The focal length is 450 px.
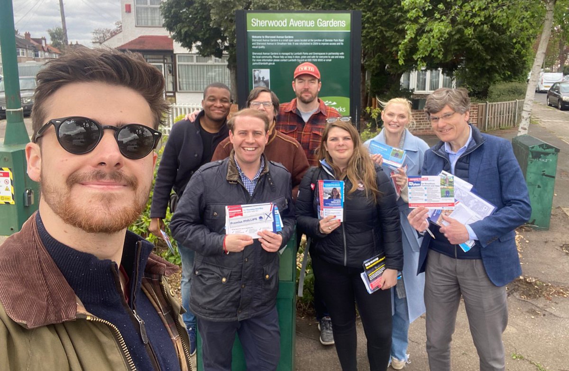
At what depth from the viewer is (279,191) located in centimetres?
298

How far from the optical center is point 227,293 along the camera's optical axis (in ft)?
9.05

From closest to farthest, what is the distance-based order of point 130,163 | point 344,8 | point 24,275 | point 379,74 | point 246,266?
point 24,275 → point 130,163 → point 246,266 → point 344,8 → point 379,74

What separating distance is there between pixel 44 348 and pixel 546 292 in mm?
5102

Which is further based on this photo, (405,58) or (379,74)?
(379,74)

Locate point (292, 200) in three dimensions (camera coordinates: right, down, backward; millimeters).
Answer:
(61, 107, -3256)

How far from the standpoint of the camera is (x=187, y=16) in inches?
726

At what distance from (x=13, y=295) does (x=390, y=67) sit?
1746cm

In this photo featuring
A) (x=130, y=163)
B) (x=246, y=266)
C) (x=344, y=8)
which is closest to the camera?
(x=130, y=163)

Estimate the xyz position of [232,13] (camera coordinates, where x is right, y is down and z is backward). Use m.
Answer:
(-1.93, -6.39, -16.59)

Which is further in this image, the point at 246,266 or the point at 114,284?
the point at 246,266

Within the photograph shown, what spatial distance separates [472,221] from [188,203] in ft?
5.87

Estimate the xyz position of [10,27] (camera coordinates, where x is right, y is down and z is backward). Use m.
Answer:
(-2.08, -1.20, -3.38)

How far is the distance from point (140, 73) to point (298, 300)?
11.2 feet

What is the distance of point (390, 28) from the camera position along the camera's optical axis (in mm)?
15266

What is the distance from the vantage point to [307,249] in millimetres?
3451

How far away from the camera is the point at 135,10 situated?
29.2 meters

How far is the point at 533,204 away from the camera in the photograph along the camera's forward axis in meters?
6.53

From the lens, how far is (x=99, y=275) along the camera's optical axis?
4.18 ft

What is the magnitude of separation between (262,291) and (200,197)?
719 mm

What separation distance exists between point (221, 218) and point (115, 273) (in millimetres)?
1512

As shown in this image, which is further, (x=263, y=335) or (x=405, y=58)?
(x=405, y=58)

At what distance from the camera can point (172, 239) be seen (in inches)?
199
